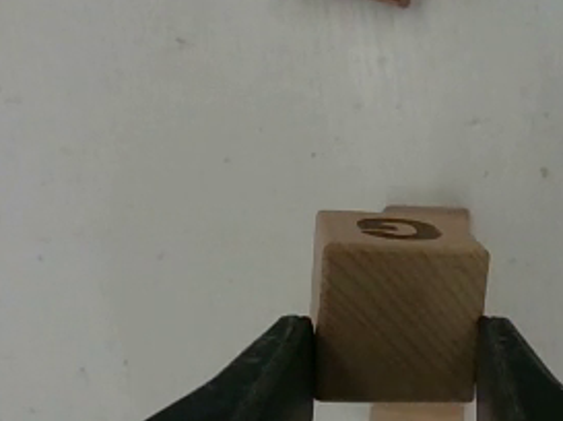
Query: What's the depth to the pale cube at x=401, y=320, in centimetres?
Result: Estimated at 14 centimetres.
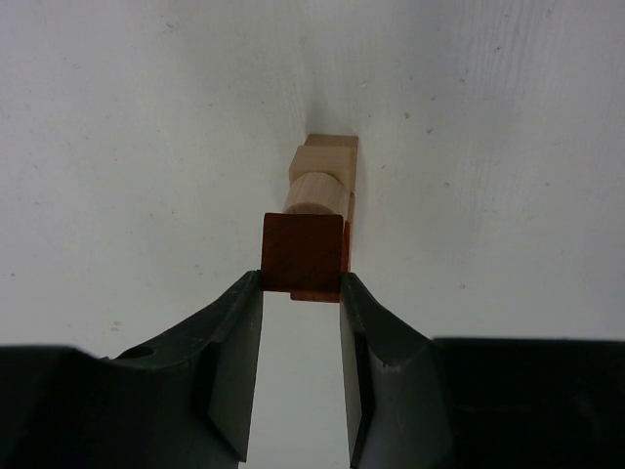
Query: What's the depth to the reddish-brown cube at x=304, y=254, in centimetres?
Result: Estimated at 15 centimetres.
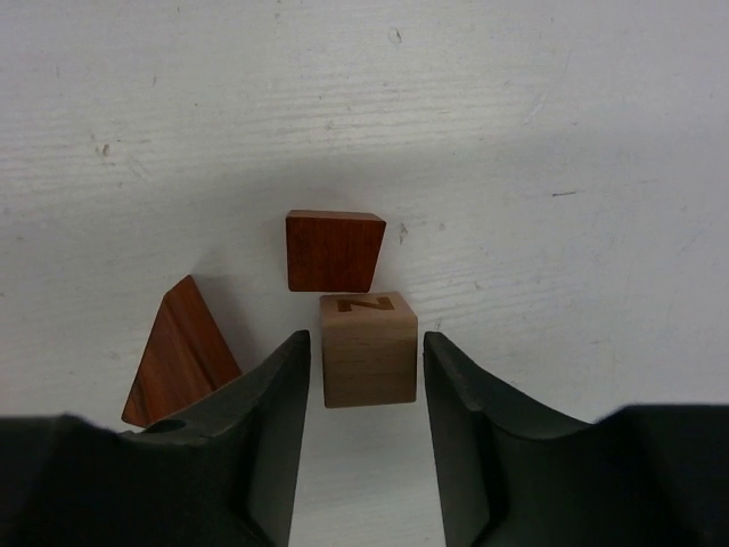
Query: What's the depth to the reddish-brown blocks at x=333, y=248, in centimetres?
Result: Estimated at 14 centimetres.
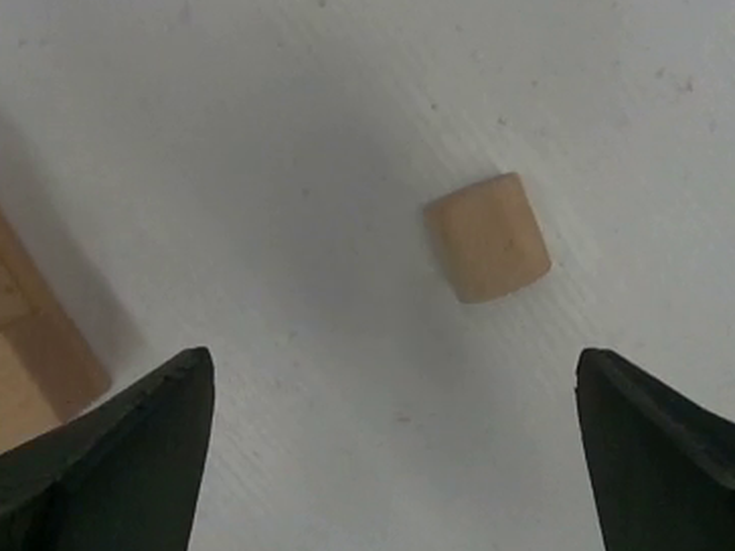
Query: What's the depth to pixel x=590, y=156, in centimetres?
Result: Estimated at 24 centimetres.
